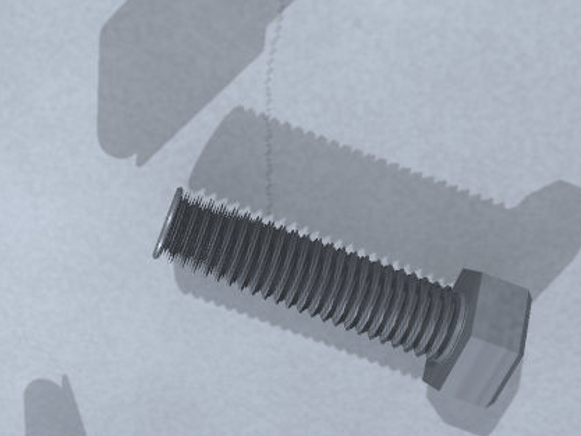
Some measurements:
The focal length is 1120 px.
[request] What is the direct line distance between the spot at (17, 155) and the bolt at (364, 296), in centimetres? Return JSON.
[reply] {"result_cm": 3.9}
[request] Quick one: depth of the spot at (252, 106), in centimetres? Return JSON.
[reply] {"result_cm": 11.2}
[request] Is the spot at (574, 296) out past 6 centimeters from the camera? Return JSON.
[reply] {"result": true}
